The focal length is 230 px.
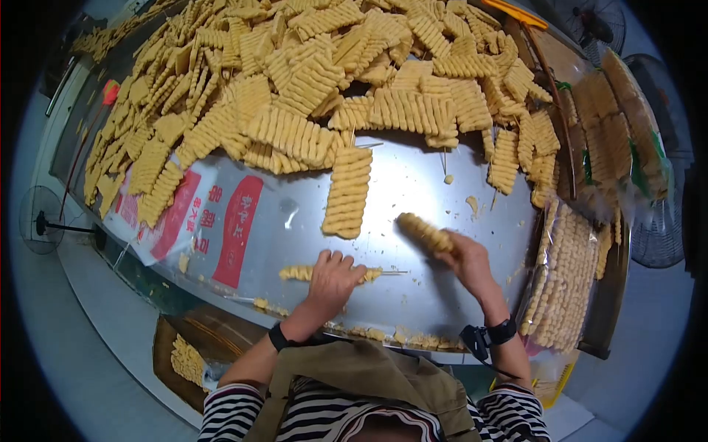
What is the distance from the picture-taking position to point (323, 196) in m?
0.449

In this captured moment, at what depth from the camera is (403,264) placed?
17.28 inches

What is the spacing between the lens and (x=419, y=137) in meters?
0.469

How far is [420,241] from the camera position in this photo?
0.432 meters

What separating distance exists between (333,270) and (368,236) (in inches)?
5.11

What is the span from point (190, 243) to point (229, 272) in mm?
138

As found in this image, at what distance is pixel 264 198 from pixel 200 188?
0.636 feet

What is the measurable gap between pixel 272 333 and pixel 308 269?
12.4cm

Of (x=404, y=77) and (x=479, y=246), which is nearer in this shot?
(x=479, y=246)

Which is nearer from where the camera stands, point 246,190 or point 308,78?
point 308,78

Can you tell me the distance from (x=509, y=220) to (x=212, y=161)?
0.729 meters

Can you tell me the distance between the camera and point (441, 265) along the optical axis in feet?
1.444

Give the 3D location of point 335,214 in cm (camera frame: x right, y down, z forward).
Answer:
(-3.7, -1.3, 41.5)

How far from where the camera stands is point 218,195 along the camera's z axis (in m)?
0.461

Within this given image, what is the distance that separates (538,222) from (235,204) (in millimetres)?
721

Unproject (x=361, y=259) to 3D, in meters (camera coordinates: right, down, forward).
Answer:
(0.013, 0.074, 0.439)

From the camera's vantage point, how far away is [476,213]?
44.9cm

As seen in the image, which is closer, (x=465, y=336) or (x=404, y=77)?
(x=465, y=336)

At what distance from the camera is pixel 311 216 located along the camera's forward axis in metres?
0.445

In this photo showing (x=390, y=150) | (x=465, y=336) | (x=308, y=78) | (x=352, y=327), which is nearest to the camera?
(x=465, y=336)

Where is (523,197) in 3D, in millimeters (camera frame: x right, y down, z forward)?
(421, -60, 450)

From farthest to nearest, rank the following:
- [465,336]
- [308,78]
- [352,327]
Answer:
[352,327]
[308,78]
[465,336]

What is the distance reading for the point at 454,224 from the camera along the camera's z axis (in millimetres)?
451
